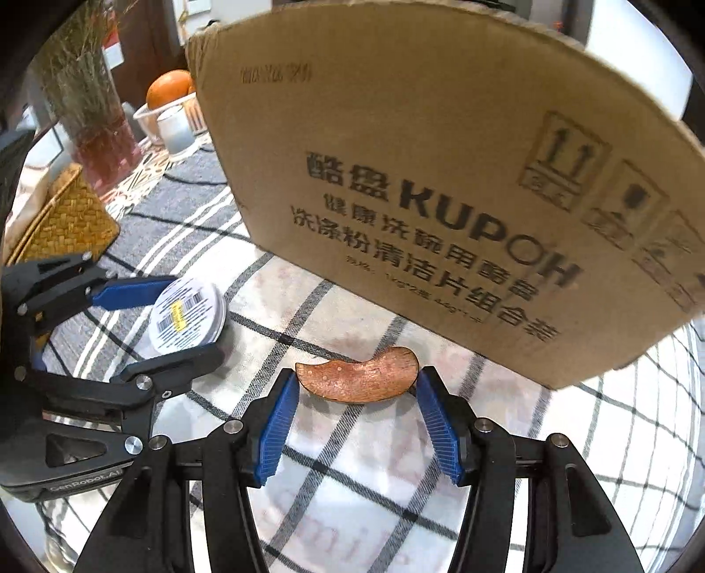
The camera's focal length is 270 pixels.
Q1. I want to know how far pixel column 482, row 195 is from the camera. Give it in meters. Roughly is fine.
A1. approx. 0.07m

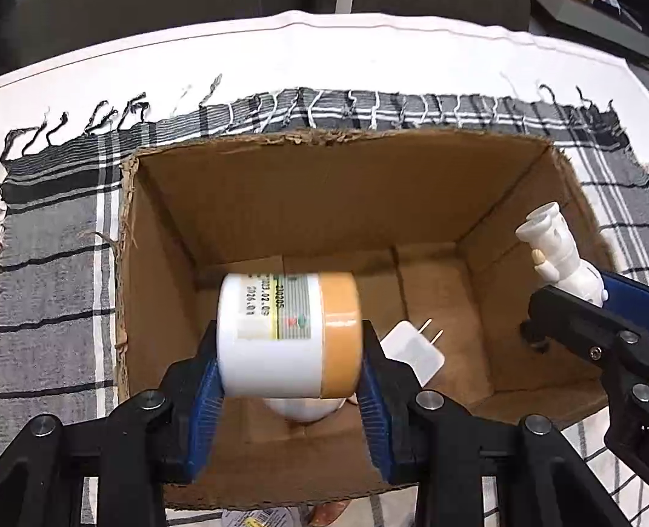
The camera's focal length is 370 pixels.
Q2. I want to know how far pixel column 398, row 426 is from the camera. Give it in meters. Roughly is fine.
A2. approx. 0.08m

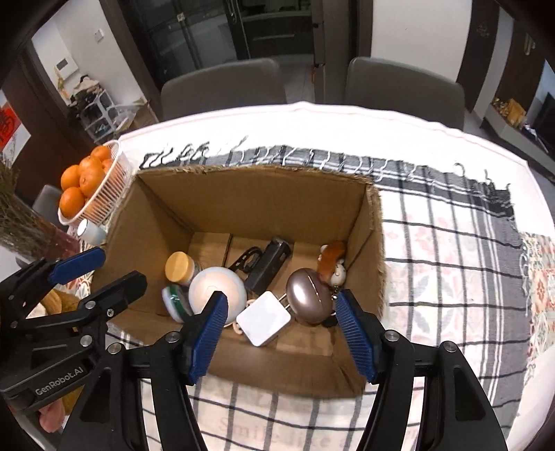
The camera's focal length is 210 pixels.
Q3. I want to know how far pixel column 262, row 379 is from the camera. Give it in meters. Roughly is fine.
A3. approx. 0.11m

